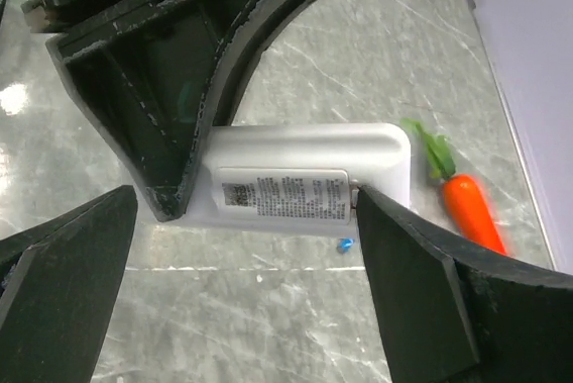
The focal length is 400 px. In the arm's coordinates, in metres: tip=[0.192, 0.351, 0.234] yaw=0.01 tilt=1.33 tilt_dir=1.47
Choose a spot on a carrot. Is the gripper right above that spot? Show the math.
Carrot: pixel (462, 191)
Spot straight below the gripper: (223, 213)
Offset right in the picture: about 0.361 m
Offset up in the picture: about 0.110 m
Picture right, in the arm's axes = (cos(yaw), sin(yaw)) = (cos(0.01), sin(0.01)) = (1.000, 0.010)
Picture up, in the arm's axes = (-sin(yaw), cos(yaw)) = (-0.010, 1.000)
Move = offset right * picture right + offset up * picture up = 0.361 * (1.000, 0.010) + 0.110 * (-0.010, 1.000) = (0.360, 0.114) m
Target = tip + move = (0.192, 0.351) + (0.360, 0.114) = (0.552, 0.465) m
Length of the move = sqrt(0.360^2 + 0.114^2) = 0.378 m
Lined up (within 0.02 m)? 0.378 >= 0.02, so no
